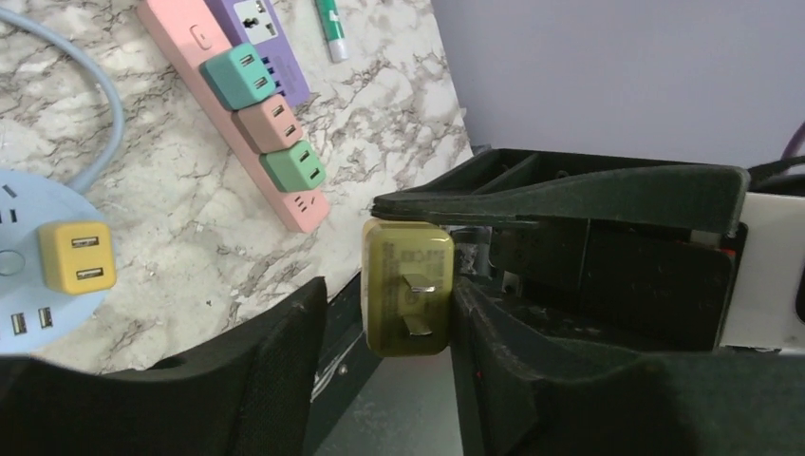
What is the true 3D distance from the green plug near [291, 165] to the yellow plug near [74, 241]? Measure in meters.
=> 0.162 m.
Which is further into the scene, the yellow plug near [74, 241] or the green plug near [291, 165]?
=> The green plug.
